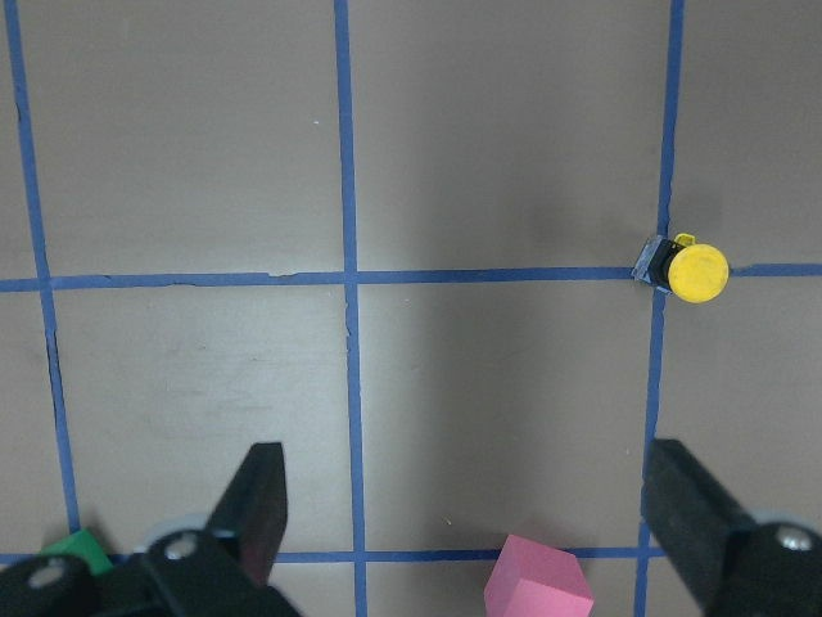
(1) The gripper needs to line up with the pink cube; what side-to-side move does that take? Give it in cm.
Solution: right 6.9 cm
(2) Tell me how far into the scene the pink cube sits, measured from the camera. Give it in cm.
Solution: 44.3 cm
